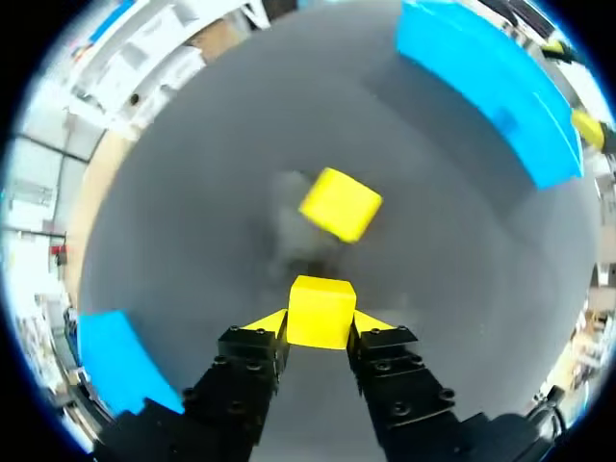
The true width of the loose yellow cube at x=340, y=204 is 39 mm.
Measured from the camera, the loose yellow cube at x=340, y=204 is 107 mm away.
